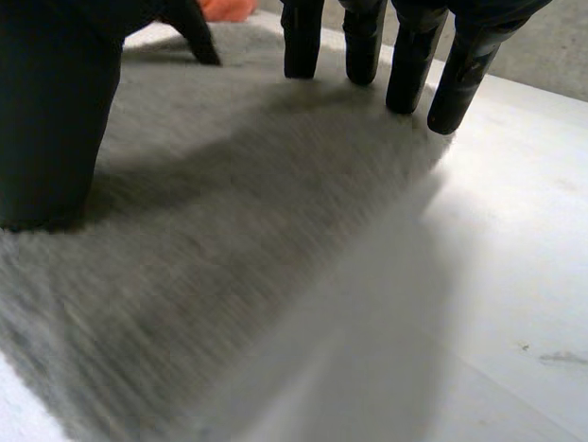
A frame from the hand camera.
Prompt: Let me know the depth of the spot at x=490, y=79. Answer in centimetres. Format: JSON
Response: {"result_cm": 52.6}

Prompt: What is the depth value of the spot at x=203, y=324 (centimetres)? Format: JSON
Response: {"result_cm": 12.1}

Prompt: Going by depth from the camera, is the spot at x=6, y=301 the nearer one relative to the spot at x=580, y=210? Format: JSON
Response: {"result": true}

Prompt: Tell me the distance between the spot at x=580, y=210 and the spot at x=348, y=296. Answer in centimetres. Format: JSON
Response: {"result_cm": 18.1}

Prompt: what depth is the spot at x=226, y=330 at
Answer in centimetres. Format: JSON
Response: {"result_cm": 12.2}

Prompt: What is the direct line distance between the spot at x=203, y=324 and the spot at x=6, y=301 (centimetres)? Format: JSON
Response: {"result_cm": 6.3}

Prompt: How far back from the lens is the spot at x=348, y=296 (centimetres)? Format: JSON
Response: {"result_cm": 14.6}

